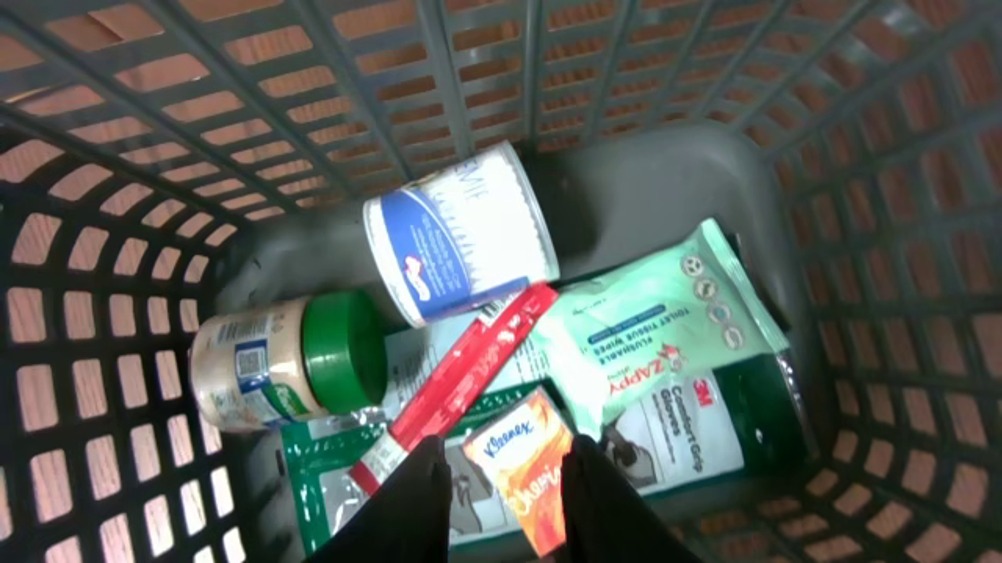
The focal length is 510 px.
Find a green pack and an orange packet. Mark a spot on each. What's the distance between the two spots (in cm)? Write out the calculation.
Green pack: at (666, 318), depth ~ 28.9 cm
Orange packet: at (517, 448), depth ~ 26.8 cm
Difference across the image ~ 10.8 cm
Depth difference = 28.9 - 26.8 = 2.1 cm
Distance = sqrt(difference across the image**2 + depth difference**2) = sqrt(10.8**2 + 2.1**2) = 11.0 cm
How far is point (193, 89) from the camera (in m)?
0.18
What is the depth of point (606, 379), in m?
0.28
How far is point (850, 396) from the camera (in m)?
0.28
